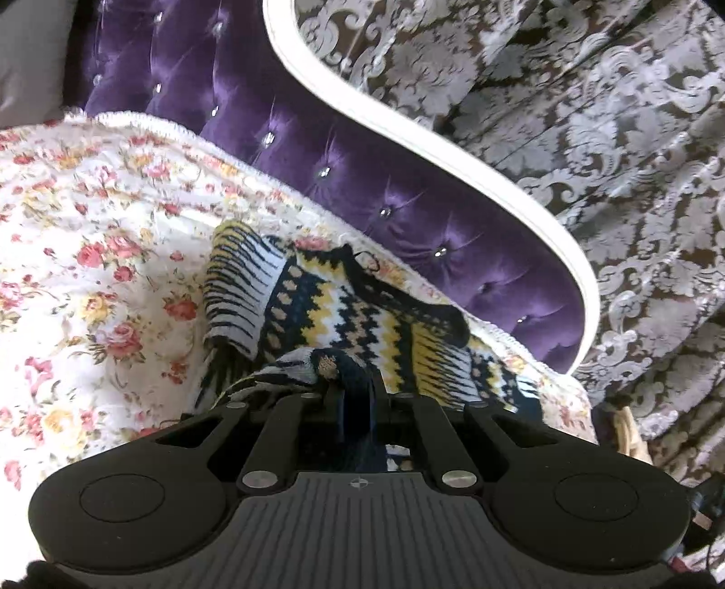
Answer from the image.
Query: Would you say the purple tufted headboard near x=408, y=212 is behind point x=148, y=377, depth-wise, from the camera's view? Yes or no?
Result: Yes.
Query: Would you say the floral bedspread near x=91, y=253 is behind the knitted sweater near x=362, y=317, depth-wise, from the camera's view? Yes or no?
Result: No.
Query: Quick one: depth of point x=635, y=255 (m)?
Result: The depth is 0.445 metres.
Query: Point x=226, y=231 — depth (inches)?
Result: Point x=226, y=231 sits about 9.9 inches away.
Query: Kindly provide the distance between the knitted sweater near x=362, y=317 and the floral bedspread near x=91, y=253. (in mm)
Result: That's roughly 232 millimetres.
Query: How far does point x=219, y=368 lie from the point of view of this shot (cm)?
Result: Around 18.3 centimetres.
